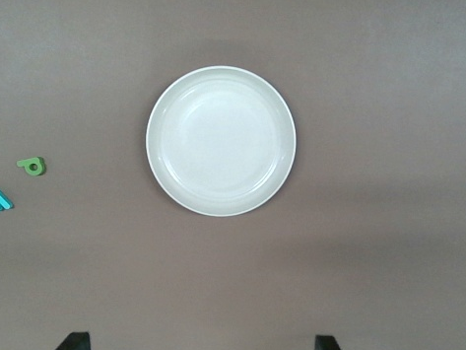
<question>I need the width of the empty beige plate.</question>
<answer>0.198 meters</answer>
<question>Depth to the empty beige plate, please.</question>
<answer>0.523 meters</answer>
